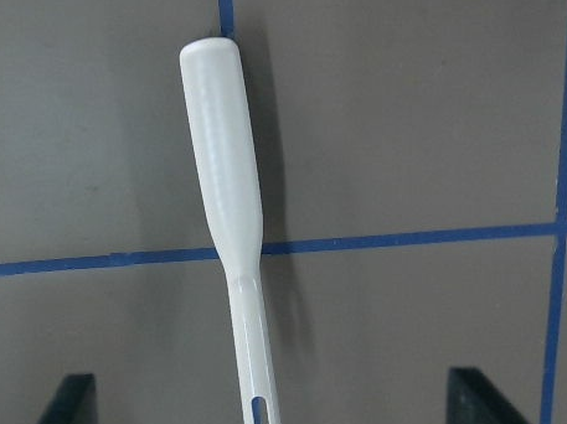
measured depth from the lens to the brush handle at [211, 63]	35.6 centimeters
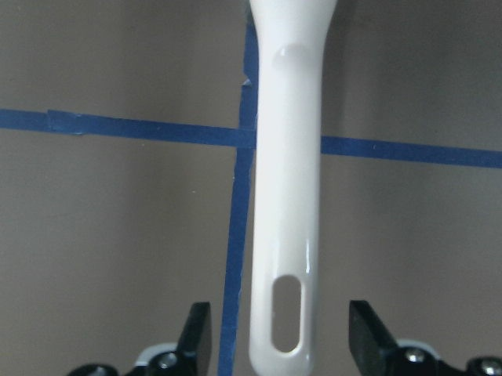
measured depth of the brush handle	12.8 centimeters
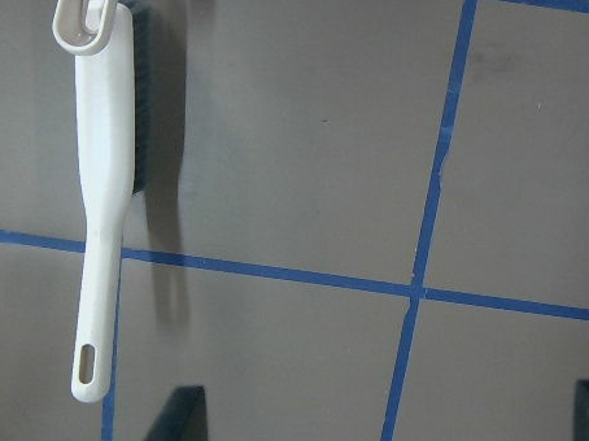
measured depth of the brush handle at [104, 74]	39.8 centimeters
